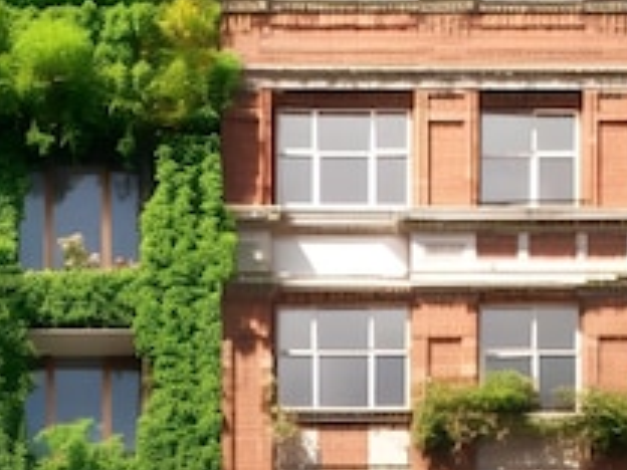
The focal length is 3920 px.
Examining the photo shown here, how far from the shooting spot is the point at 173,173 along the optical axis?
7093 centimetres

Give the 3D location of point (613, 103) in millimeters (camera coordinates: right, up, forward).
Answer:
(5445, 2380, 71491)

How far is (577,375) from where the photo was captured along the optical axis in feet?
232

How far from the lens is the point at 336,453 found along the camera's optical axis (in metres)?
70.3

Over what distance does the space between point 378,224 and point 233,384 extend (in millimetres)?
3916

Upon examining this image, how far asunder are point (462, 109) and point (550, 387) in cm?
530

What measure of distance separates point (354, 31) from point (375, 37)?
0.40 metres

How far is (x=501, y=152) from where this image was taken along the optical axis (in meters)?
71.7

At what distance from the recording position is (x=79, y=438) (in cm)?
6985

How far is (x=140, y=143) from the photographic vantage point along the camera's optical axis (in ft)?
234

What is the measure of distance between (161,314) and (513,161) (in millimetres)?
7074

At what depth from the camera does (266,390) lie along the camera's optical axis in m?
70.4

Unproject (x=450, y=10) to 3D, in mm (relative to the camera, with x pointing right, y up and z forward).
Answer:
(2498, 4092, 71695)

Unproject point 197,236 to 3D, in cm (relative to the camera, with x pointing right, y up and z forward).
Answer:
(-209, -3, 7073)

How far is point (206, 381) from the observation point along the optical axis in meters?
70.4

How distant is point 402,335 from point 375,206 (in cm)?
241

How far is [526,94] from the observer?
71.7 m

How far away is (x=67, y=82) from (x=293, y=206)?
15.3ft
